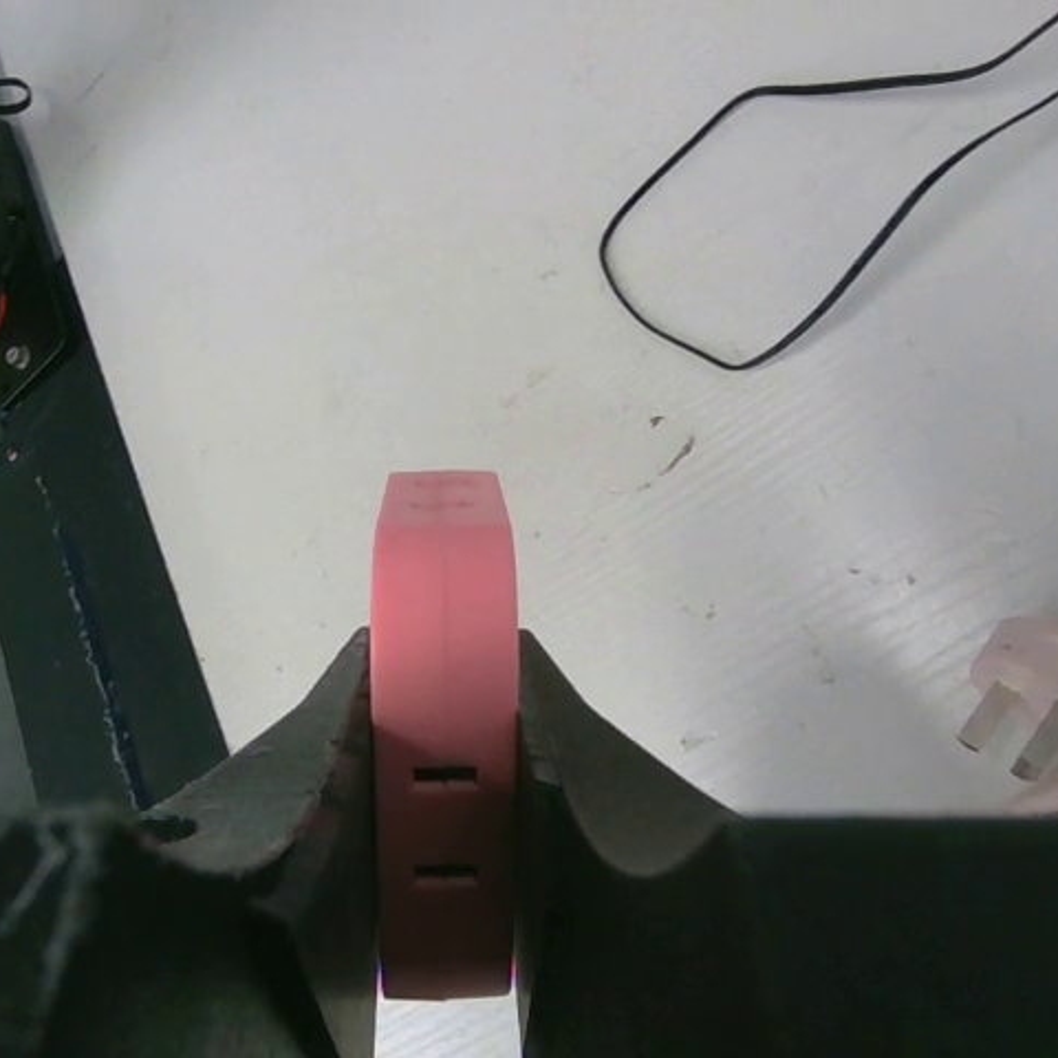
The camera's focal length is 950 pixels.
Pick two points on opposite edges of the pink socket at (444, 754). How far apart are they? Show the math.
Actual size ≈ 7.0 cm
Endpoints: (444, 472), (444, 997)
Size in pixels = 997 − 472 = 525 px
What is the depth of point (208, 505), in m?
0.449
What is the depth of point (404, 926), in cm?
11.4
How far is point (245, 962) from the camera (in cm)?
5.4
